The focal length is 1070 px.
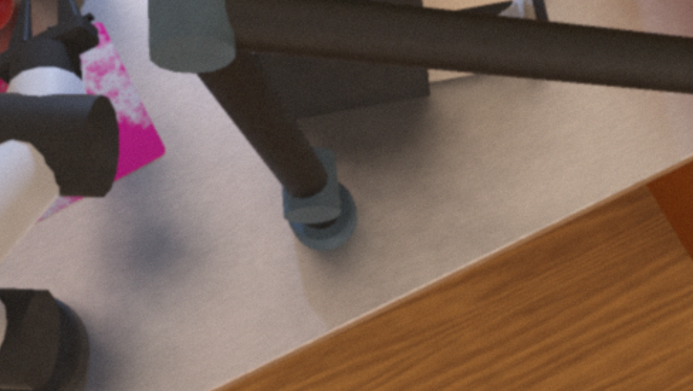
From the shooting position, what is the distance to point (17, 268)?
128.6cm

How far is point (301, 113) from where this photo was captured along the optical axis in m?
1.290

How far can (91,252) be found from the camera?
4.206 ft

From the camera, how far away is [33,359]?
1.112m

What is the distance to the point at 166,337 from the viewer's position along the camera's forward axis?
124.1cm

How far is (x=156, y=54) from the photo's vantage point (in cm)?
74.7

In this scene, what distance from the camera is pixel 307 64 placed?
45.93 inches

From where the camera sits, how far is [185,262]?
1266 mm
